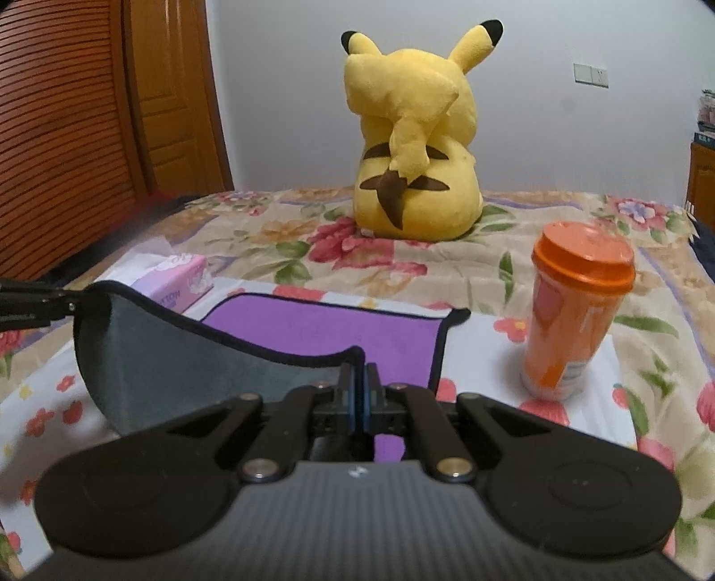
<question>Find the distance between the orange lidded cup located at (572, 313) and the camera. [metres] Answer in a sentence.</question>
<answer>The depth of the orange lidded cup located at (572, 313) is 0.188 metres.</answer>
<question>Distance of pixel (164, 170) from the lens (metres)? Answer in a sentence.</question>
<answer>Pixel (164, 170) is at a depth of 1.369 metres.</answer>
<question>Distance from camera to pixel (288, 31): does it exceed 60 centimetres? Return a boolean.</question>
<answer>true</answer>
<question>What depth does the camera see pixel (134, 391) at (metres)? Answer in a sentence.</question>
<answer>Pixel (134, 391) has a depth from the camera of 0.188 metres.</answer>
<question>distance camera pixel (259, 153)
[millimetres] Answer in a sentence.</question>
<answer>Pixel (259, 153) is at a depth of 1732 millimetres.</answer>
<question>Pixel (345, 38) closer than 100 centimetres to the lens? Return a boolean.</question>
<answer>true</answer>
